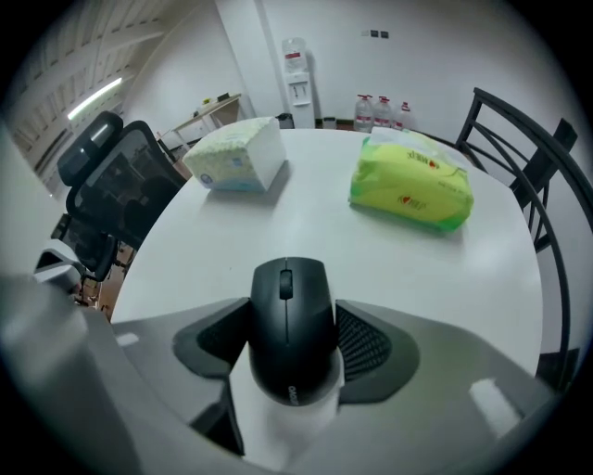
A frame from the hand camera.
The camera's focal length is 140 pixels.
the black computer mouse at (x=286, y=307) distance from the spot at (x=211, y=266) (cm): 12
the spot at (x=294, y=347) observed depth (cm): 8
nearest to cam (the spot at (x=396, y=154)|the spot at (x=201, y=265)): spot at (x=396, y=154)
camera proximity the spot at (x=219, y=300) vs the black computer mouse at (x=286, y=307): black computer mouse at (x=286, y=307)
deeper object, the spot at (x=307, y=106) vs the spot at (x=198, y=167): spot at (x=307, y=106)
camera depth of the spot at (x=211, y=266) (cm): 16
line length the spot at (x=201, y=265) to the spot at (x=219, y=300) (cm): 6
